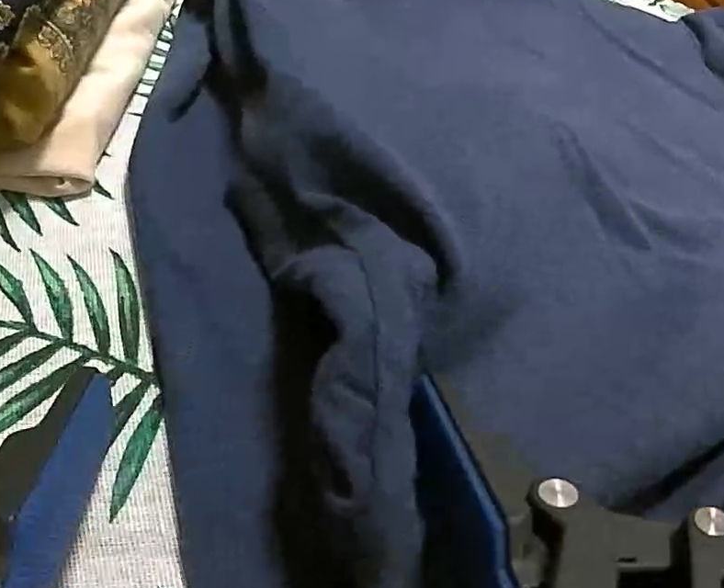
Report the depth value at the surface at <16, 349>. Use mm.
Close to 116 millimetres.
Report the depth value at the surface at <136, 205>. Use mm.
Close to 148 millimetres.
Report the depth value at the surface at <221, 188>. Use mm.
Close to 156 millimetres.
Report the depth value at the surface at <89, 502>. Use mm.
Close to 100 millimetres.
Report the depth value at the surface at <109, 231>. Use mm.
Close to 144 millimetres.
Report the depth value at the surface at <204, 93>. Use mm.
Close to 181 millimetres.
